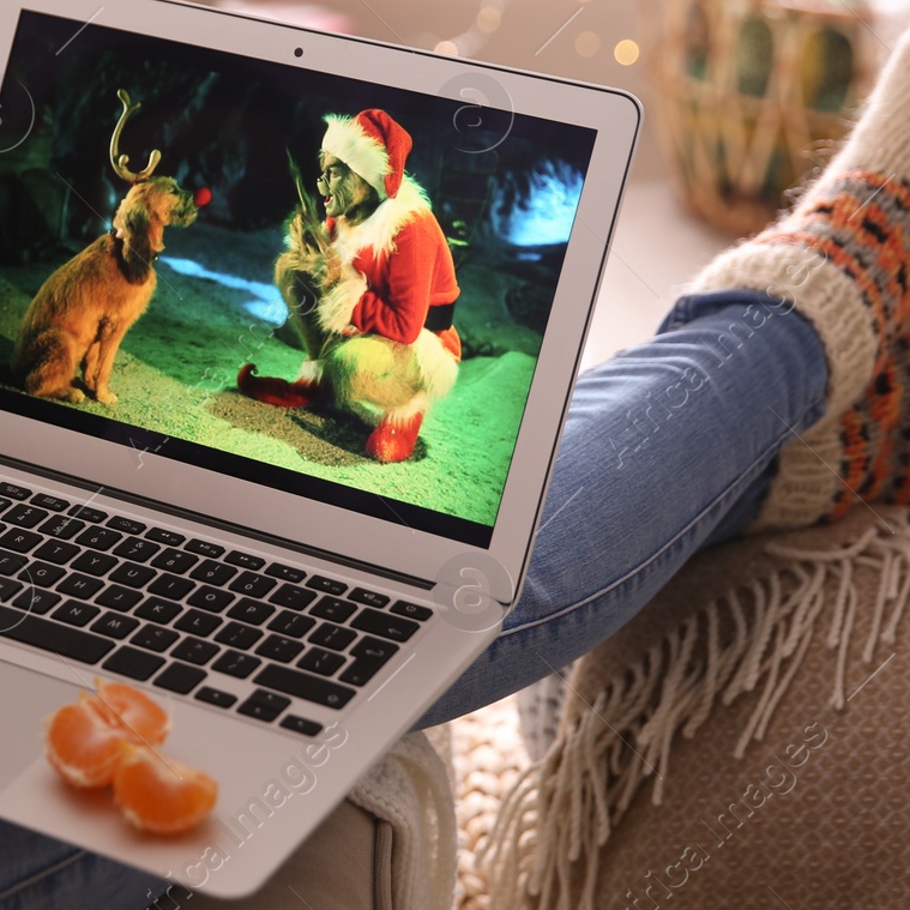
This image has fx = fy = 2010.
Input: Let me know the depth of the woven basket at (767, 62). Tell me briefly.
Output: 184.8 cm from the camera.
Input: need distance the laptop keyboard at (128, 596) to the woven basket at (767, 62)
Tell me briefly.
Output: Just about 122.0 cm.
